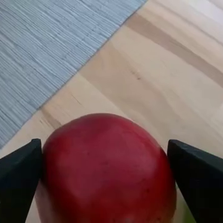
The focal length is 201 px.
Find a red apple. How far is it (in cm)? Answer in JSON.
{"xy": [106, 167], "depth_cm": 8.7}
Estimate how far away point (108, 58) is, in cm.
19.1
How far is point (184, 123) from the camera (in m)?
0.17
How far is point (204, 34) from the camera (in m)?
0.20
